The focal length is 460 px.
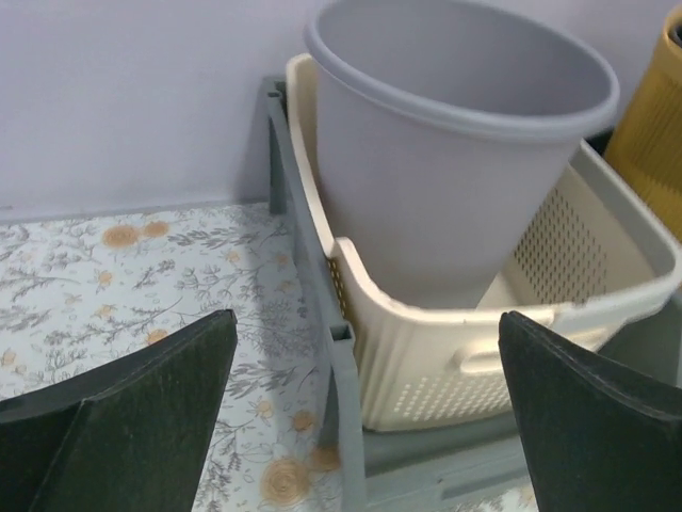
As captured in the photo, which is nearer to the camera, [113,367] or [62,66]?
[113,367]

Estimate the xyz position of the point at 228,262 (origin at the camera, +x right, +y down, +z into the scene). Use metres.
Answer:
(-0.131, 0.008, 0.552)

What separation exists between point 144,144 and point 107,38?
120mm

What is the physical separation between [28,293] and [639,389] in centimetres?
56.7

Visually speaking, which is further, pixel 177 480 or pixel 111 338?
pixel 111 338

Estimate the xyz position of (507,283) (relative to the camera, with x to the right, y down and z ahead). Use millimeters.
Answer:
(199, 33, 532)

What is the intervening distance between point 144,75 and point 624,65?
2.196 ft

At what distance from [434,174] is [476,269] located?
124 mm

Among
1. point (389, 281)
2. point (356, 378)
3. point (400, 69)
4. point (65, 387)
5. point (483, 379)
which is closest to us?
point (65, 387)

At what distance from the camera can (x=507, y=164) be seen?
0.982 ft

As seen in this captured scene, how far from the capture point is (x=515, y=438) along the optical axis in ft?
1.099

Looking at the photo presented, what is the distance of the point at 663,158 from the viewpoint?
388mm

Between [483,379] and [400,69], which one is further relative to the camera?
[400,69]

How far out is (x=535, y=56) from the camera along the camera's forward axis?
0.415m

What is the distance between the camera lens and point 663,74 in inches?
14.59

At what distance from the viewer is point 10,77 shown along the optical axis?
0.476 m

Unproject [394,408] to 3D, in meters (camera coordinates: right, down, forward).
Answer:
(0.044, 0.122, 0.364)

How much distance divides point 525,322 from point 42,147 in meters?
0.575

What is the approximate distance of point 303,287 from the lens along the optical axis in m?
0.514

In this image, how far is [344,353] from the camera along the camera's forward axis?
285 mm

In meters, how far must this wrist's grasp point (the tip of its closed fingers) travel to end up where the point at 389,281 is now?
0.263

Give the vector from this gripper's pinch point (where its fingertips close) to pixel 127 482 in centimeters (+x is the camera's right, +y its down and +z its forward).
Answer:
(-4.8, 2.1, -6.2)

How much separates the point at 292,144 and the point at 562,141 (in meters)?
0.243

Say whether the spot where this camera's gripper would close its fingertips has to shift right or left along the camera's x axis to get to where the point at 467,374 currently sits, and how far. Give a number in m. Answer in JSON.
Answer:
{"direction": "right", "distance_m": 0.080}

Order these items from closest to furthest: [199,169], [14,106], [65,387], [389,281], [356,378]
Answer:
[65,387] → [356,378] → [389,281] → [14,106] → [199,169]

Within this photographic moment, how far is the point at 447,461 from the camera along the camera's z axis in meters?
0.320

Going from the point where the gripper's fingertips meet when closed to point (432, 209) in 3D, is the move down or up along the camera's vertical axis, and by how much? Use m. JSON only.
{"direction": "up", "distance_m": 0.055}
